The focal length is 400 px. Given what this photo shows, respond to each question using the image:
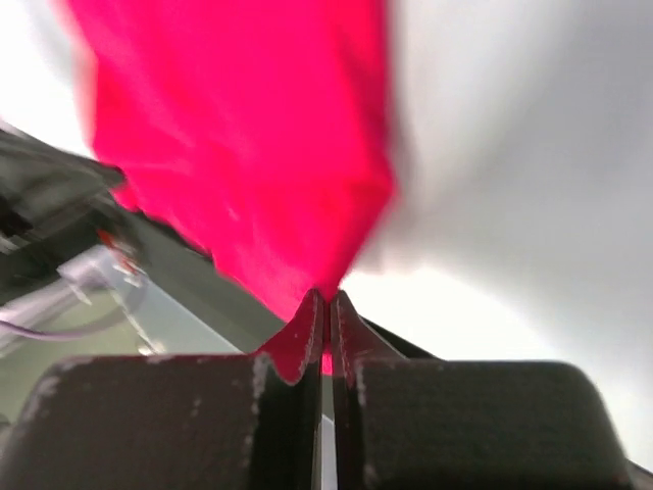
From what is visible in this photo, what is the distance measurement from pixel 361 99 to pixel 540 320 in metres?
0.105

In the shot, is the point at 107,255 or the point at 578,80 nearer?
the point at 578,80

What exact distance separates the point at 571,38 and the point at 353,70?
7.2cm

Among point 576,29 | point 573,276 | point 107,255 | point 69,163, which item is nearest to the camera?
point 576,29

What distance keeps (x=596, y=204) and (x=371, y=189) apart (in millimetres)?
85

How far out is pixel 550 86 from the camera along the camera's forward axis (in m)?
0.101

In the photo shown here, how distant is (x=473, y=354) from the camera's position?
0.182 m

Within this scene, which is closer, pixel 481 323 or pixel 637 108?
pixel 637 108

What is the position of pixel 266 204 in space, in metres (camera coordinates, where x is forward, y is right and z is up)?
(0.207, -0.029, 0.025)

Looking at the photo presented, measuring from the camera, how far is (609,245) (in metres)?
0.114

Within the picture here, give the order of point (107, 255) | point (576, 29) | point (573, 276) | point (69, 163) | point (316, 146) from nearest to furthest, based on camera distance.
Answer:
1. point (576, 29)
2. point (573, 276)
3. point (316, 146)
4. point (69, 163)
5. point (107, 255)

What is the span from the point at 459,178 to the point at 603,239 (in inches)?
1.81

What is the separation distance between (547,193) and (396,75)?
0.061m

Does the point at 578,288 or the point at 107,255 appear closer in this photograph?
the point at 578,288

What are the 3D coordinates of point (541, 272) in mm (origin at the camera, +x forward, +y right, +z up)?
(135, 74, -6)

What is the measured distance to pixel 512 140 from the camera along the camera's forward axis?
11.6 cm

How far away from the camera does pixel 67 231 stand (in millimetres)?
465

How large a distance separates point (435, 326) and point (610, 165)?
0.105 meters

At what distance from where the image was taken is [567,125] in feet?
0.340

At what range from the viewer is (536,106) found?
10.6cm

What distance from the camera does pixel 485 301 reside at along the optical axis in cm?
15.9

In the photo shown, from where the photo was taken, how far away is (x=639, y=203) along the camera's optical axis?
0.103 m

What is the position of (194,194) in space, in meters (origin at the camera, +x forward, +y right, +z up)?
(0.259, -0.083, 0.038)
